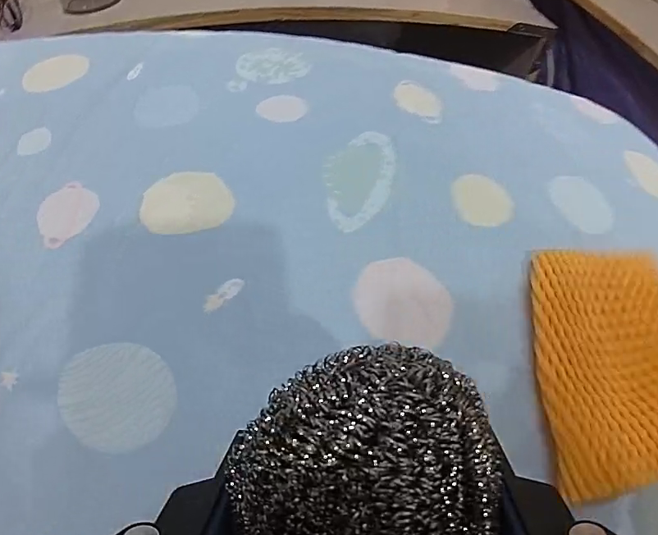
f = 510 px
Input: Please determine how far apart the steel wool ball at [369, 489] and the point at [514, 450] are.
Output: about 139 mm
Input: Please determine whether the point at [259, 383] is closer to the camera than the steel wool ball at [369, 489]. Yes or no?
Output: no
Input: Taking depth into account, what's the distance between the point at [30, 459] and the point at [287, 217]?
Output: about 160 mm
